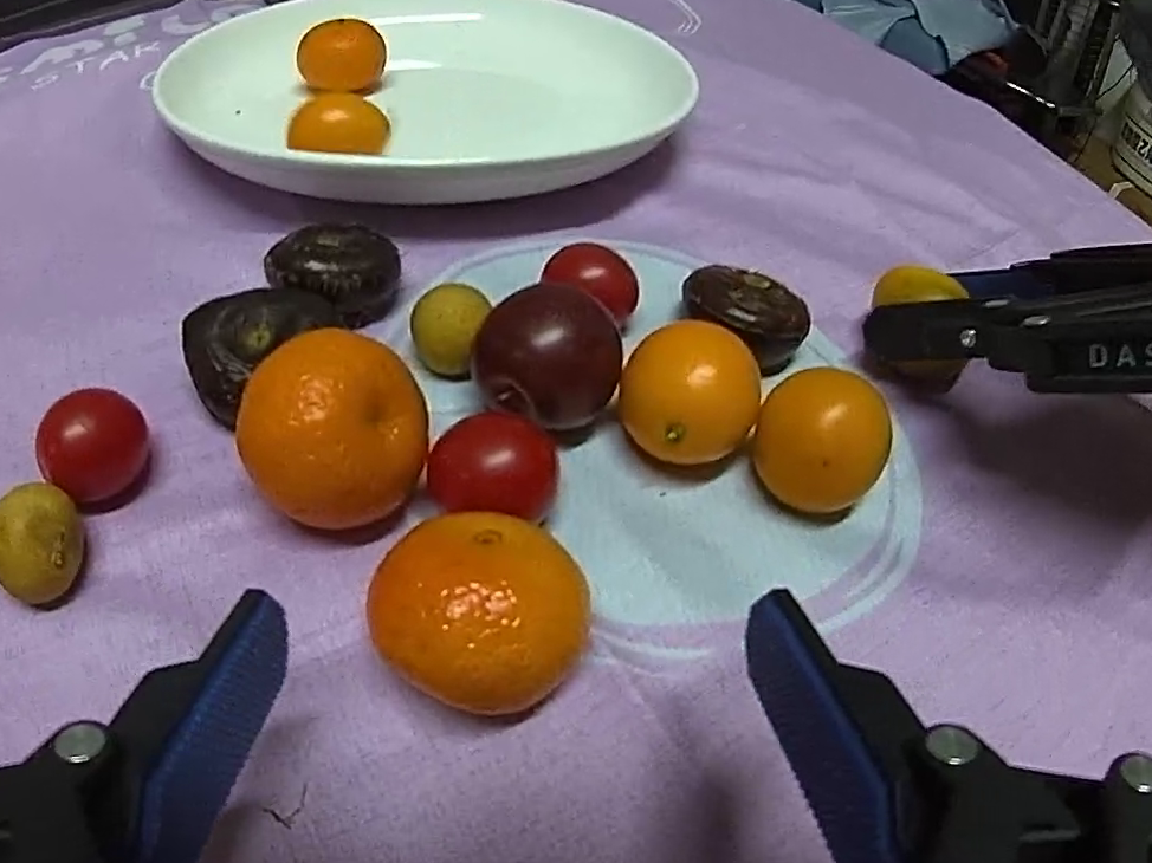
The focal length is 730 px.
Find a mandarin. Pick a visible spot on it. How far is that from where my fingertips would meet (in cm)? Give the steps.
Where the fingertips would meet: at (513, 593), depth: about 13.1 cm
Mandarin: at (480, 612), depth: about 12.3 cm
Forward = object depth - fingertip depth = 12.3 - 13.1 = -0.8 cm
Right of the fingertips: about -0.6 cm
Down from the fingertips: about 0.2 cm
Distance = sqrt(forward^2 + right^2 + down^2) = sqrt((-0.8)^2 + (-0.6)^2 + 0.2^2) = 1.0 cm
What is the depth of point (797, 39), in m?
0.47
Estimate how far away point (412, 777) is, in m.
0.13
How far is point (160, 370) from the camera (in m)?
0.20
